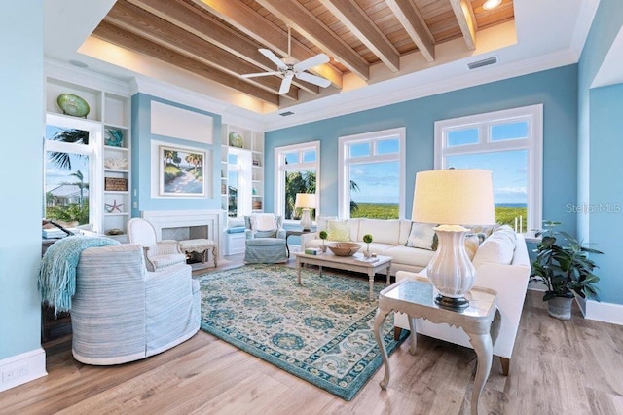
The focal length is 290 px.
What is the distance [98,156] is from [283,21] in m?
3.55

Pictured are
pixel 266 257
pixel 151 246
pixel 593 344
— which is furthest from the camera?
pixel 266 257

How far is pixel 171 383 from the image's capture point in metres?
1.92

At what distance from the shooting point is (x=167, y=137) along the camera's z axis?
516 cm

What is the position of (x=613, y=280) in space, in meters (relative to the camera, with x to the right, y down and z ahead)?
(3.08, 0.74, 2.97)

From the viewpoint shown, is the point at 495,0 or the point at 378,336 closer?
the point at 378,336

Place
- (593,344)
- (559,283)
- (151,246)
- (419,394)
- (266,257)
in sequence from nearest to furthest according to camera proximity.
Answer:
(419,394) → (593,344) → (559,283) → (151,246) → (266,257)

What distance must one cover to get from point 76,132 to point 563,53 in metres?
7.05

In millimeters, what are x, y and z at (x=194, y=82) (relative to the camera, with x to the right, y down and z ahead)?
(-2080, -2218, 5176)

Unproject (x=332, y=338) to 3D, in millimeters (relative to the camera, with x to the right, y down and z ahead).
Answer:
(179, 1121, 2498)

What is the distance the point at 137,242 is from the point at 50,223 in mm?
1026

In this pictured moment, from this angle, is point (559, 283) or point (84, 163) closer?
point (559, 283)

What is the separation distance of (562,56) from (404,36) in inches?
79.5

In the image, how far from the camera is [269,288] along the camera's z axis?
12.8 ft

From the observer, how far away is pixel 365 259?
3.71 metres

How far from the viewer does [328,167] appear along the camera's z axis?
6.22 metres

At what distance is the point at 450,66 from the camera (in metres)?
4.17

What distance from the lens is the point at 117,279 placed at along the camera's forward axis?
2055 millimetres

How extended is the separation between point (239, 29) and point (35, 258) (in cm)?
321

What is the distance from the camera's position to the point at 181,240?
5551 millimetres

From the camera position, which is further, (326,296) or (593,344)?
(326,296)

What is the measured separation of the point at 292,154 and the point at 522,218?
4.70 metres

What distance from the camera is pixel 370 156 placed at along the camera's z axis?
18.7 ft
